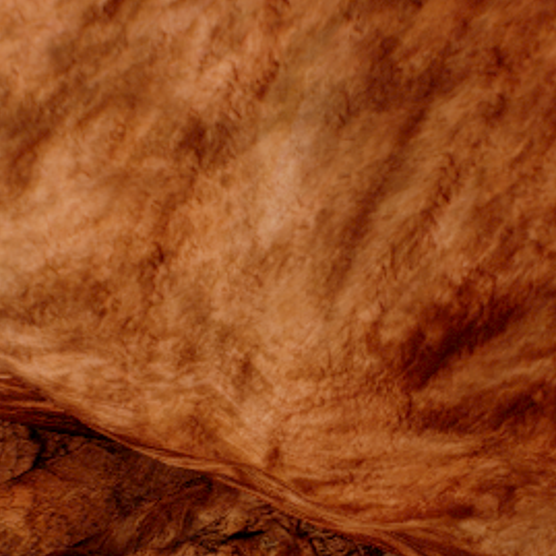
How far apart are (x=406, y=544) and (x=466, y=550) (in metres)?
1.58

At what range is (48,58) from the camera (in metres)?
5.84

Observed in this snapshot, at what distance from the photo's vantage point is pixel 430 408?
611 cm

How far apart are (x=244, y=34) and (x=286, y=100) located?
0.55m

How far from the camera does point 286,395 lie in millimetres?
6294

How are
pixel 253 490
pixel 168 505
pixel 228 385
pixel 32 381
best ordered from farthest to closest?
1. pixel 168 505
2. pixel 253 490
3. pixel 32 381
4. pixel 228 385

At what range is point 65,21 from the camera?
19.1ft

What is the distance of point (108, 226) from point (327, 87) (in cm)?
217

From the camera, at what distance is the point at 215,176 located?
5.92 m

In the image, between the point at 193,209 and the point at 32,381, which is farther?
the point at 32,381

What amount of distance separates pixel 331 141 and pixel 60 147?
2.17 metres

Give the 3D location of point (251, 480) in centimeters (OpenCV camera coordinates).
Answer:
(-40, 296, 932)

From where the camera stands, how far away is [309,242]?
5731mm

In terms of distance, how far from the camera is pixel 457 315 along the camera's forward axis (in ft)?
18.2

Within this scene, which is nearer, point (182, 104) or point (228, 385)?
point (182, 104)

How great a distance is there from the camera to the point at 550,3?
16.9 feet

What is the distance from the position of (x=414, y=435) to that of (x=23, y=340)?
4.04 metres

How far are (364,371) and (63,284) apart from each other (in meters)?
2.84

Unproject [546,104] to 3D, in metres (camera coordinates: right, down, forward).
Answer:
(2.02, -1.25, 5.15)

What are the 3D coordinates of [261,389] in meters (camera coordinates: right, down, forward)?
(-0.16, 1.12, 6.46)

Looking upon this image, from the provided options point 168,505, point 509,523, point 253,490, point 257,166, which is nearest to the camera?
point 257,166

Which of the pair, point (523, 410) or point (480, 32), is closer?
point (480, 32)

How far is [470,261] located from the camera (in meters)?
5.32
